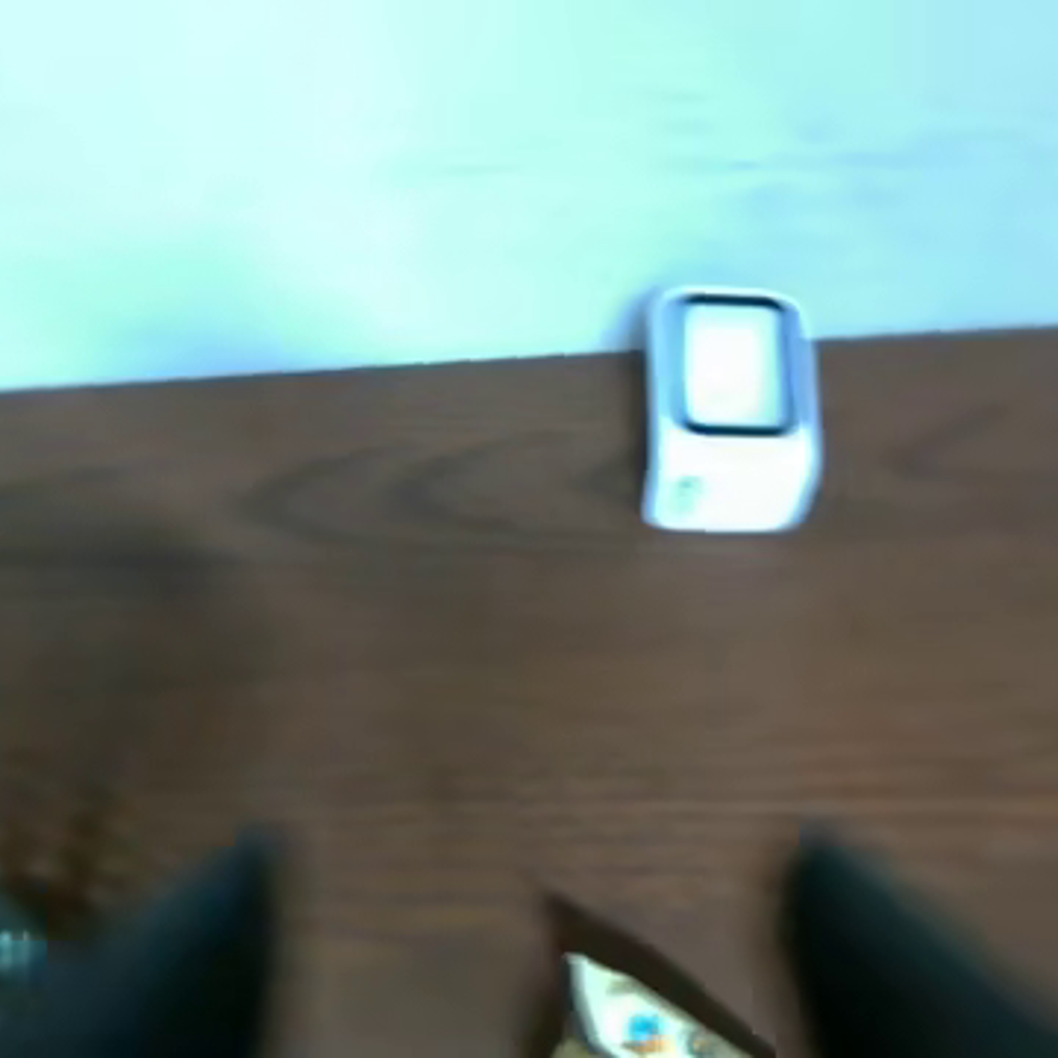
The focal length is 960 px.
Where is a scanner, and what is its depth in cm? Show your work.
Location: (733, 409)
Opposite edges: (733, 289), (733, 530)
Apparent size = 530 - 289 = 241 px
Actual size ≈ 13.5 cm
Distance from the camera = focal length · actual size / apparent size = 960 · 13.5 / 241 = 53.8 cm
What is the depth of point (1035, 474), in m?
0.59
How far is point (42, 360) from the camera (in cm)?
56.2
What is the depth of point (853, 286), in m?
0.60
